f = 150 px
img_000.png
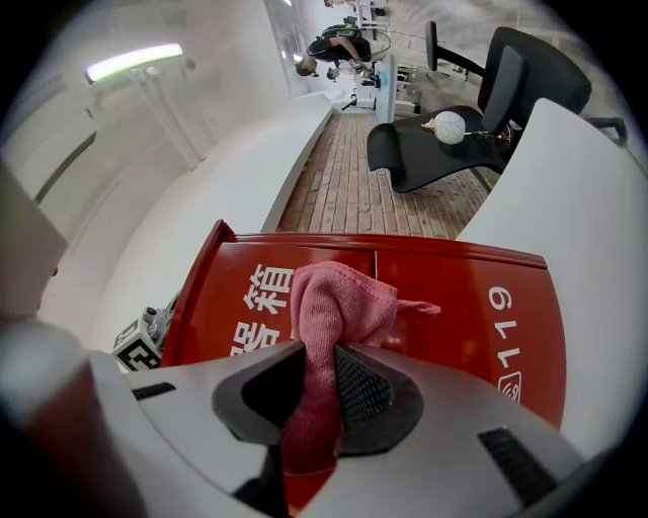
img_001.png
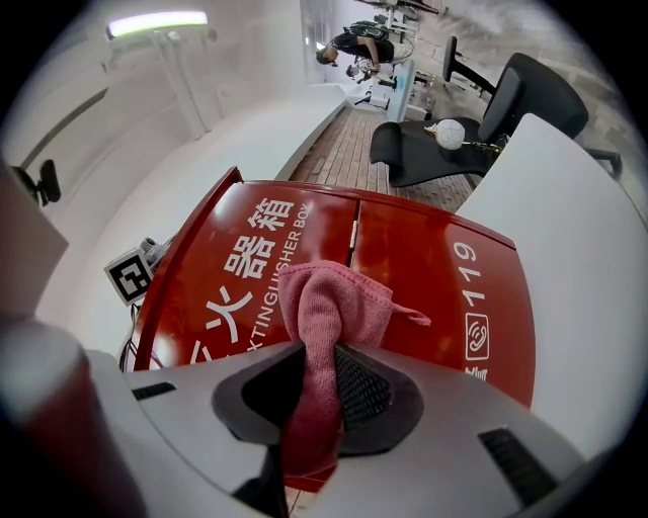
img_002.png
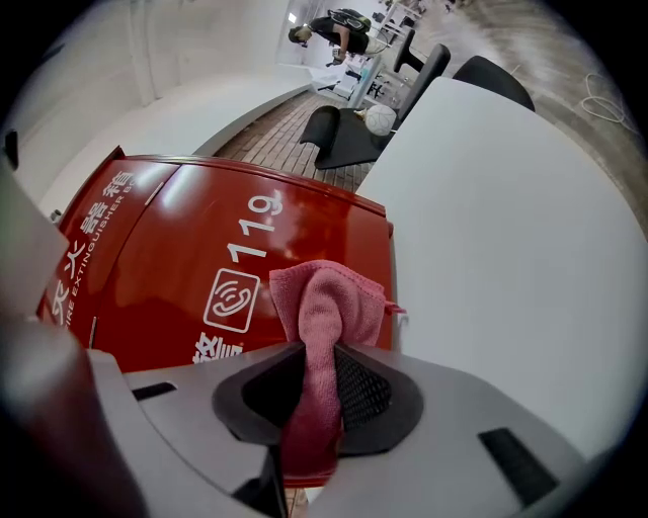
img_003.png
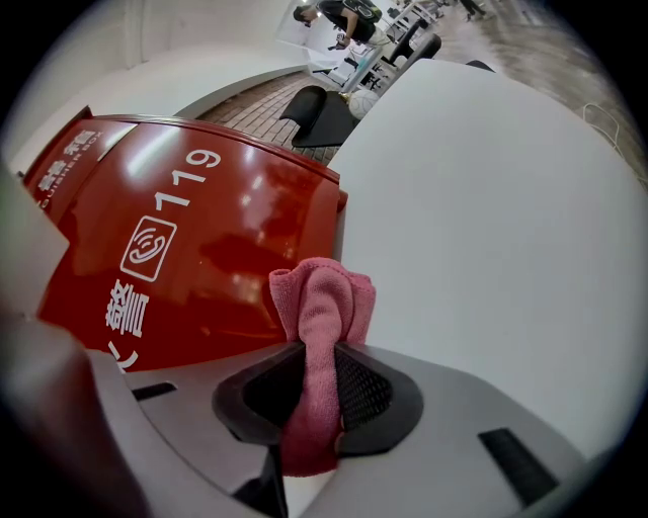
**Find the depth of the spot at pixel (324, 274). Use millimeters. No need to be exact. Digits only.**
106

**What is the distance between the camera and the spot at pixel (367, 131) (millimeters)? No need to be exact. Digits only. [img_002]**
621

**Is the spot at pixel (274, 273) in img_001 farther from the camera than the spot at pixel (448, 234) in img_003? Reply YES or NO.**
YES

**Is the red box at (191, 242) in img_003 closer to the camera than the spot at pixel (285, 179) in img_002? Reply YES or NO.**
YES

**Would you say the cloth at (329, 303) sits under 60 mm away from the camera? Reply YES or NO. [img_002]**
NO

